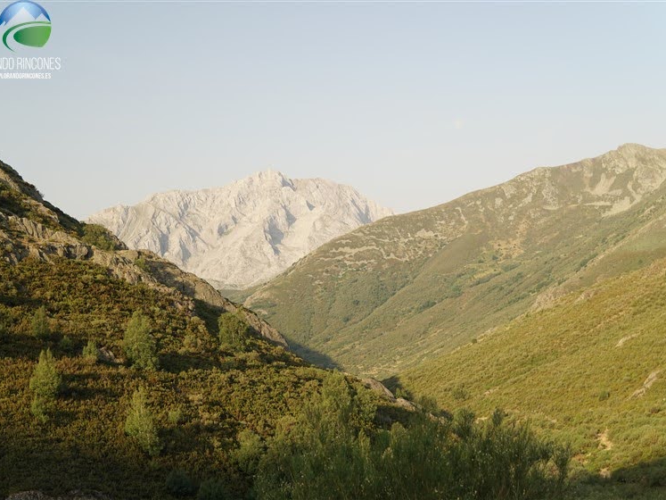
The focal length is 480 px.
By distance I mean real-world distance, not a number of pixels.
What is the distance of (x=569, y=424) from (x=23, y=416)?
56236 mm

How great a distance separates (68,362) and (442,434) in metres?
28.5

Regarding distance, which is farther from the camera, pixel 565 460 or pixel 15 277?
pixel 15 277

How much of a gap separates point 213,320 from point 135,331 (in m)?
18.5

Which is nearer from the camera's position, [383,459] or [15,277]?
[383,459]

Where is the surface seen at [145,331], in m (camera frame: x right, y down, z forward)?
(-15.92, 6.94, 40.30)

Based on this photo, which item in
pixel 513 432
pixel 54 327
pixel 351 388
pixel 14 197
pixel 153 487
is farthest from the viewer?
pixel 14 197

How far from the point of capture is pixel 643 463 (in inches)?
1543

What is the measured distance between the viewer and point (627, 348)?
235 ft

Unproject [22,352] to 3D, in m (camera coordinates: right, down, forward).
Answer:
(-22.95, 7.55, 34.96)

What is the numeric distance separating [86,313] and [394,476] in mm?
36312

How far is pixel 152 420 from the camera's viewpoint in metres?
30.5

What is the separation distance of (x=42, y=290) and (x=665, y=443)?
57.0 meters

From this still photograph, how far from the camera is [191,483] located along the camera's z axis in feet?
91.3

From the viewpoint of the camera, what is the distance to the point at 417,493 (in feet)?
58.7

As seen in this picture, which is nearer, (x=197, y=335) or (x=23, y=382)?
(x=23, y=382)

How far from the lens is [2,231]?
51024mm

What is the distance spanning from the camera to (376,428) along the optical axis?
40.3 metres

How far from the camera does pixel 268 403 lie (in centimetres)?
4012

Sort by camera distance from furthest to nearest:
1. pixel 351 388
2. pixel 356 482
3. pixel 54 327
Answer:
pixel 351 388, pixel 54 327, pixel 356 482

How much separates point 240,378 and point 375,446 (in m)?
23.5

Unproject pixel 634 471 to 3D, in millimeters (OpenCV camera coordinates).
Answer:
(23841, 17550, 38049)

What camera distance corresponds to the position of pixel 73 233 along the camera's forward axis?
6487cm
